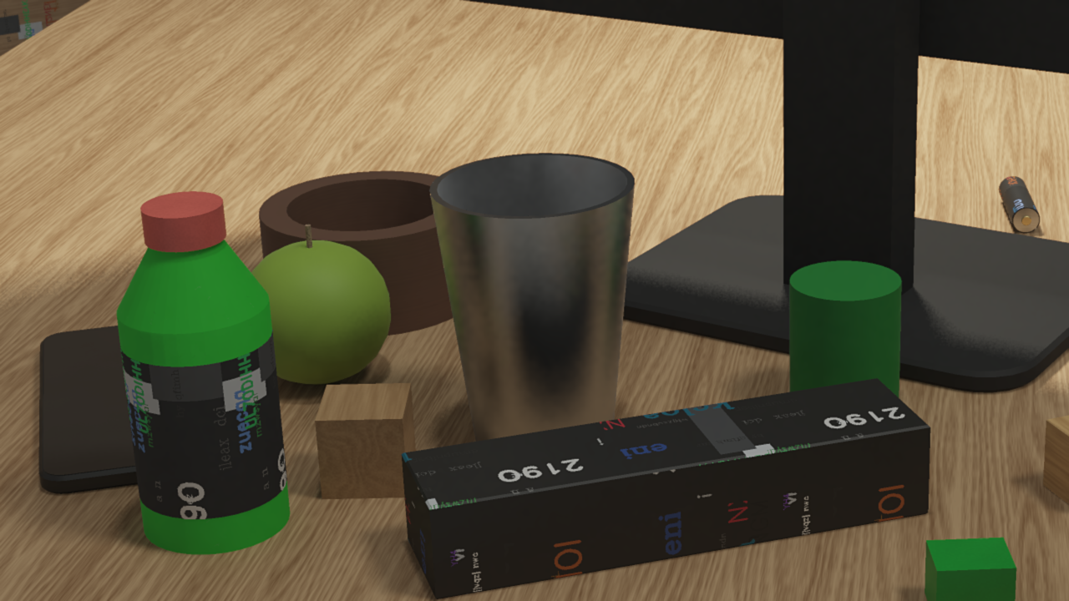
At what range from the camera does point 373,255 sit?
0.969m

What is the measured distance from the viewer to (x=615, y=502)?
2.486 feet

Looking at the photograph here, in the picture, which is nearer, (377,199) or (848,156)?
(848,156)

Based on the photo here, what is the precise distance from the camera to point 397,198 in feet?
3.444

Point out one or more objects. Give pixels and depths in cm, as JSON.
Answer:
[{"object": "cylinder", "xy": [844, 325], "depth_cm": 85.5}, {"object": "bottle", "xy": [201, 385], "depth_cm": 76.7}]

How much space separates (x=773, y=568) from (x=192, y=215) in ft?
0.804

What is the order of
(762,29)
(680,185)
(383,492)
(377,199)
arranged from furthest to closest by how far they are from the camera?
1. (680,185)
2. (377,199)
3. (762,29)
4. (383,492)

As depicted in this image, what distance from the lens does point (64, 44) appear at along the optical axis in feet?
4.999

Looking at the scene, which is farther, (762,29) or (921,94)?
(921,94)

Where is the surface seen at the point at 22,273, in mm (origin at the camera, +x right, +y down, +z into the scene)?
(-263, -14, 1084)

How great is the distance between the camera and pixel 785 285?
993mm

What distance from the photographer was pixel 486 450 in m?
0.779

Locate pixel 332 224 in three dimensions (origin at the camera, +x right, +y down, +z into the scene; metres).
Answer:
(-0.100, -0.038, 1.051)

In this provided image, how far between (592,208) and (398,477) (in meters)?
0.130

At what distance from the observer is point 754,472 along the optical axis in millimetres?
769

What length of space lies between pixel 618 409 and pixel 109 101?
0.601 metres

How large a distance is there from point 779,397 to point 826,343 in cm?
5.9

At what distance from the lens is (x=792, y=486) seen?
77.5cm
